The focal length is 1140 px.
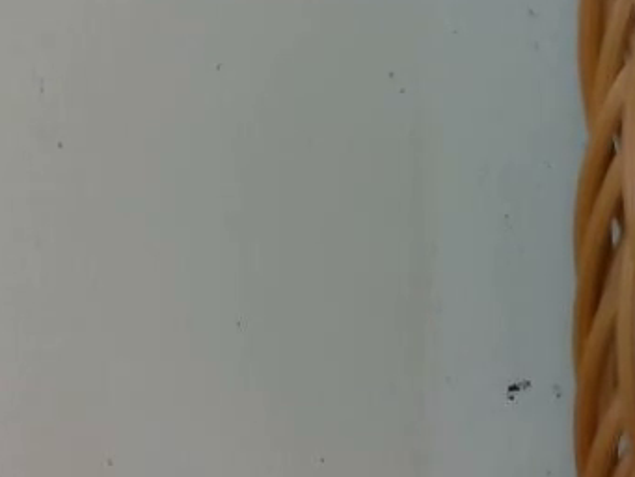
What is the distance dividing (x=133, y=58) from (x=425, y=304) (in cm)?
8.3

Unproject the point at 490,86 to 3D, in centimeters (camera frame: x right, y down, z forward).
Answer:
(4.0, -3.5, 26.0)

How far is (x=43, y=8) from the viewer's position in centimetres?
21.1

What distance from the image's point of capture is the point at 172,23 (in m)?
0.223

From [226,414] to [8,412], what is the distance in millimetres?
42

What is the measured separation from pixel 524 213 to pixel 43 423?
0.119 m

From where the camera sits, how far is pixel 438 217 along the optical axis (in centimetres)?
25.3

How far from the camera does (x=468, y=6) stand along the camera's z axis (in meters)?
0.256

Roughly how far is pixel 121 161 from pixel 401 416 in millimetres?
83

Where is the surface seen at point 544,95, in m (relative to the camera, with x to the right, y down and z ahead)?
(0.054, -0.034, 0.268)

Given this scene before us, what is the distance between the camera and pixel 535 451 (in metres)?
0.268

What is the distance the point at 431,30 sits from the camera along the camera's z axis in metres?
0.251

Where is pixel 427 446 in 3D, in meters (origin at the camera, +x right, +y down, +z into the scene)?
(0.024, 0.046, 0.253)

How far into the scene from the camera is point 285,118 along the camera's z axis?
0.771 feet

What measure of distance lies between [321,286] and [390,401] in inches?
1.22

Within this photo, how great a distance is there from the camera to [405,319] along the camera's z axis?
0.818ft

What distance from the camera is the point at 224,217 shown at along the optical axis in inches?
9.00
